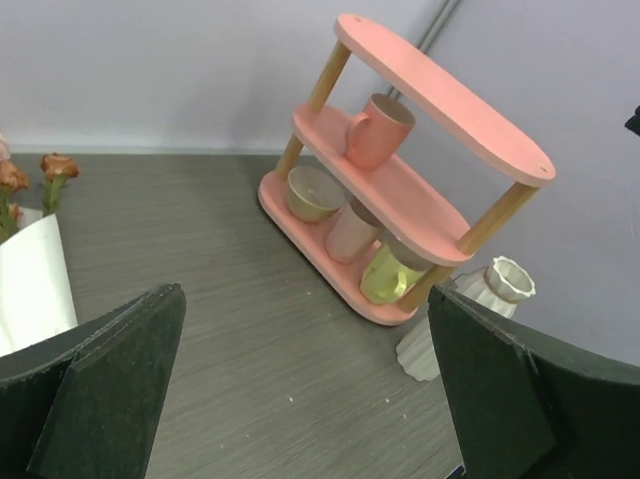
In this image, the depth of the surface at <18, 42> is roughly 56.5 cm.
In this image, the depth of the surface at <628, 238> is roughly 74.7 cm.
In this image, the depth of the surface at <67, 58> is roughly 61.1 cm.
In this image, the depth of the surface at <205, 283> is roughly 63.5 cm.
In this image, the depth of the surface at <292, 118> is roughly 70.8 cm.
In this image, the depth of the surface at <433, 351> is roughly 65.1 cm.
